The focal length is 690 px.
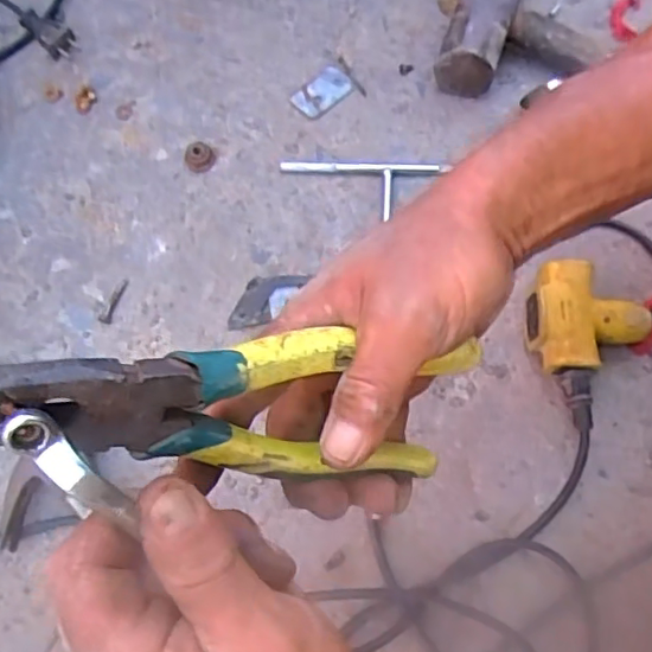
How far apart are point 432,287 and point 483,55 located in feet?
1.320

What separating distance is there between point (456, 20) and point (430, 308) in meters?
0.427

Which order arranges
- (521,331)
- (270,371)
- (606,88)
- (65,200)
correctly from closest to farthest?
(270,371) < (606,88) < (521,331) < (65,200)

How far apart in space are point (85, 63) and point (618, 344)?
524mm

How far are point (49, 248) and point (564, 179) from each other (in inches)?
17.24

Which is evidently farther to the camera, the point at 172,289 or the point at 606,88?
the point at 172,289

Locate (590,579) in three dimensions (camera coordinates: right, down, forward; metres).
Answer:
(0.189, 0.181, 0.493)

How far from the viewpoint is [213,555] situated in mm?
212

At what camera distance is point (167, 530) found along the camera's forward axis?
21.0 centimetres

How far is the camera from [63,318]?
56.0cm

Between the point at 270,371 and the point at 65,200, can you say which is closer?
the point at 270,371

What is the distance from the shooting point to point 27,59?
2.089ft

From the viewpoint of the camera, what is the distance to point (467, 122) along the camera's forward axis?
61.4cm

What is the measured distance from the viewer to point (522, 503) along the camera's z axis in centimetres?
51.2

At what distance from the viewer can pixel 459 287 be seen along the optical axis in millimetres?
248

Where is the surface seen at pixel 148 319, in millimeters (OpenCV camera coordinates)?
(-143, -5, 559)

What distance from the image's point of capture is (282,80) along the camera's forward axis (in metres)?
0.624

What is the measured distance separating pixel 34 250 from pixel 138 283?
0.093 meters

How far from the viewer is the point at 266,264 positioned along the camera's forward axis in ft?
1.882

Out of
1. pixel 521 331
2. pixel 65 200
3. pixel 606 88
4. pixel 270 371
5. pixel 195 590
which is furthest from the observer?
pixel 65 200

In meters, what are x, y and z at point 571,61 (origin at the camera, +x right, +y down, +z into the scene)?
(0.209, -0.225, 0.588)

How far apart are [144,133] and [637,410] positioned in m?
0.471

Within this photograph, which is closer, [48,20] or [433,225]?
[433,225]
